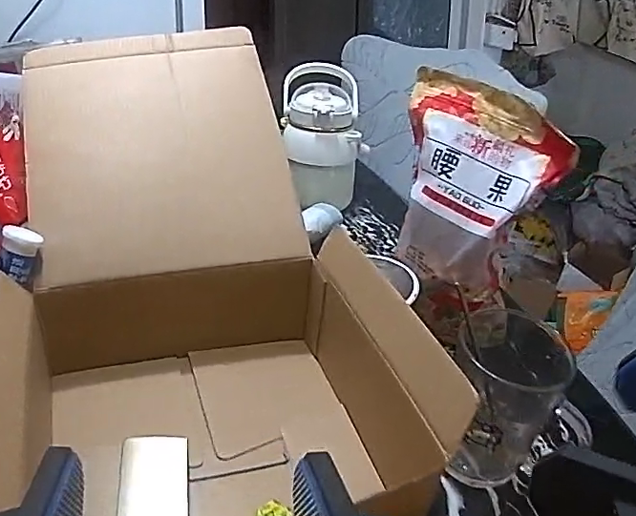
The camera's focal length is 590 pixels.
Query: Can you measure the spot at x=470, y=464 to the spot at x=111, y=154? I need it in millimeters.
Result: Roughly 380 mm.
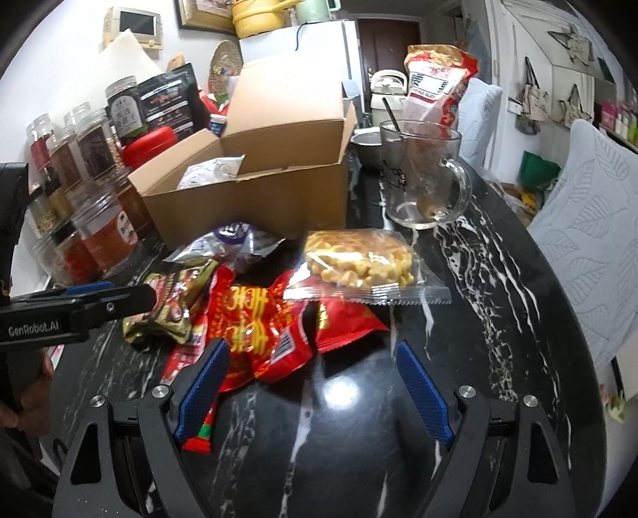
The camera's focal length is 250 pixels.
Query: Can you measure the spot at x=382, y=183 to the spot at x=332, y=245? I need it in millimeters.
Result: Roughly 230 mm.
